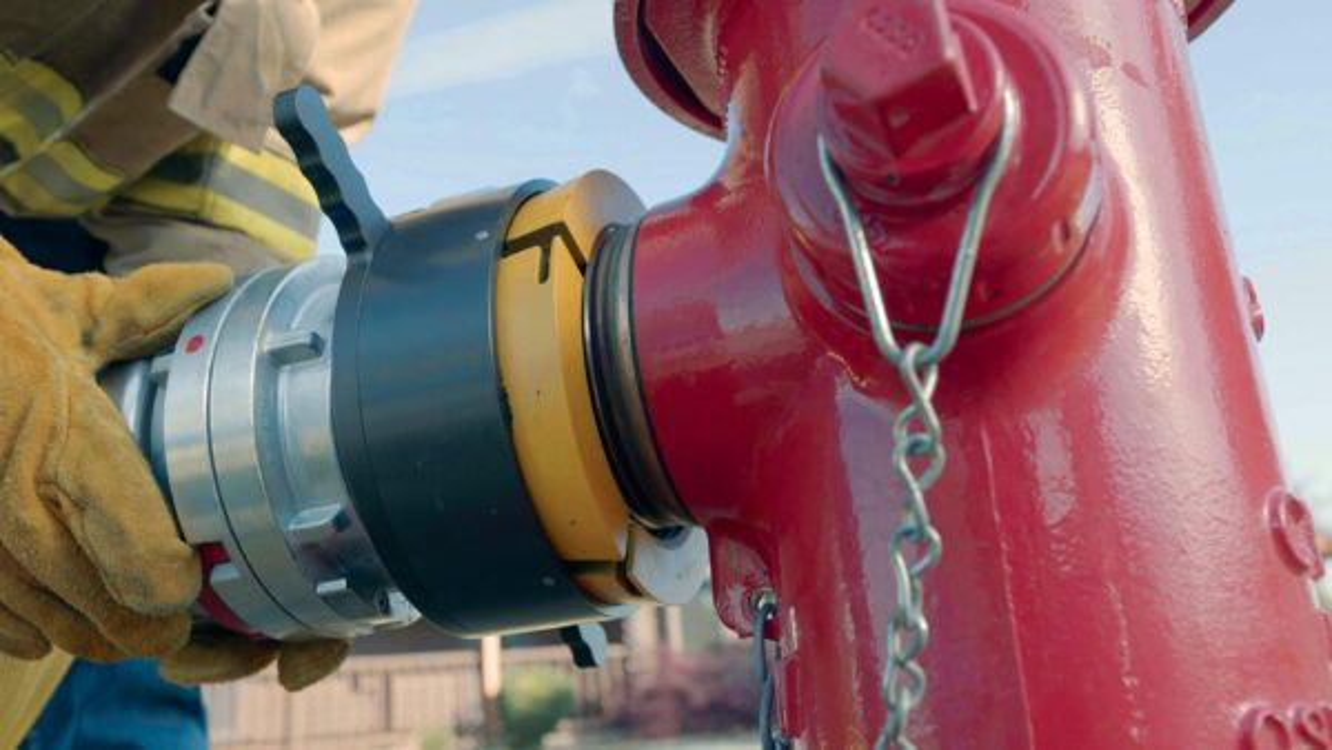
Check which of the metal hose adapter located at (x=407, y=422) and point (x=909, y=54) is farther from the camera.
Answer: Farther: the metal hose adapter located at (x=407, y=422)
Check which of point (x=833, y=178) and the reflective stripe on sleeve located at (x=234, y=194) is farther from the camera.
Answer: Farther: the reflective stripe on sleeve located at (x=234, y=194)
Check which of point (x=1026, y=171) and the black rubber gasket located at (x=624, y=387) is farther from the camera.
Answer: Farther: the black rubber gasket located at (x=624, y=387)
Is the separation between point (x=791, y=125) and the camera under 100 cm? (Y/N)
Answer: Y
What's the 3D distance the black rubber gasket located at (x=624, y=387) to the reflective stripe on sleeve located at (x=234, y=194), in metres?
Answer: It's about 0.680 m.
